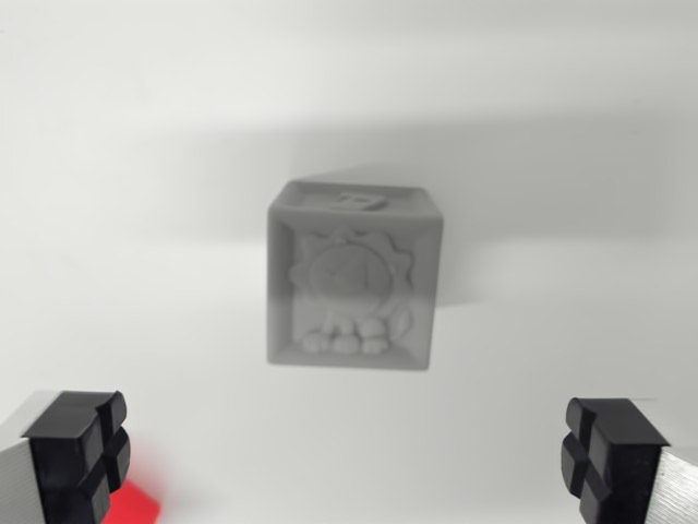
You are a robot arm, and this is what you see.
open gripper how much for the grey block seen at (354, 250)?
5.4 cm
